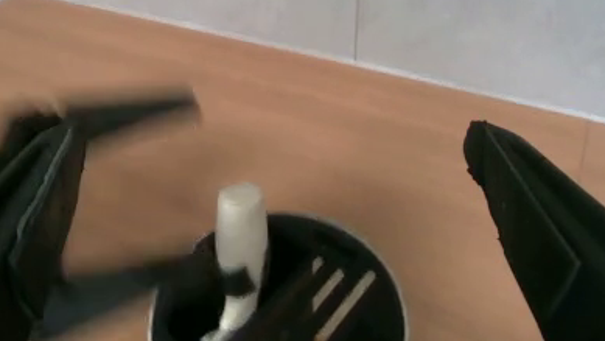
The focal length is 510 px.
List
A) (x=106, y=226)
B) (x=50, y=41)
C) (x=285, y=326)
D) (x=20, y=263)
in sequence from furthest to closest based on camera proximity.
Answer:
(x=50, y=41) > (x=106, y=226) > (x=285, y=326) > (x=20, y=263)

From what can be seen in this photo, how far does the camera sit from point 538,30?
59.4cm

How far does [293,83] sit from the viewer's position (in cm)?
75.3

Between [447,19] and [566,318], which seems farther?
[447,19]

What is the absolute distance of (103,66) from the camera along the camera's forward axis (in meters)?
0.821

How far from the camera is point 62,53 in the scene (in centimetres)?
85.9

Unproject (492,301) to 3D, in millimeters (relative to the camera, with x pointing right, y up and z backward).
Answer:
(171, -119, -494)

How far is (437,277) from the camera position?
51.3cm

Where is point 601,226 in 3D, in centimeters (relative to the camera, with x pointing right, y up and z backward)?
(5.2, -1.0, -9.6)

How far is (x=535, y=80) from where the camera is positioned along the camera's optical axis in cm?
63.6

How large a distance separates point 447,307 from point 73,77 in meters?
0.666

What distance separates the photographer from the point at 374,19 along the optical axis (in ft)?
2.214

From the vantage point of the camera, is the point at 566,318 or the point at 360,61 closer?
the point at 566,318

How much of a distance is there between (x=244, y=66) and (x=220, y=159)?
0.703 ft

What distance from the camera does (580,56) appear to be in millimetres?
594

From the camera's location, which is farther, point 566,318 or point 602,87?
point 602,87

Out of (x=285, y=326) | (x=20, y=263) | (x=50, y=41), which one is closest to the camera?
(x=20, y=263)

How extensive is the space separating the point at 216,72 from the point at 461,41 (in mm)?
358

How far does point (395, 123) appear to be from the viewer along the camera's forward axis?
67.9 centimetres

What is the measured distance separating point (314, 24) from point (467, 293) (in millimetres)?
417

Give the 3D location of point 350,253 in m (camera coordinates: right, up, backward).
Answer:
(0.029, -0.051, -0.328)

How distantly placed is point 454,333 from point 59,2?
928 mm

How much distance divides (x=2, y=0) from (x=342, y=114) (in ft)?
2.485
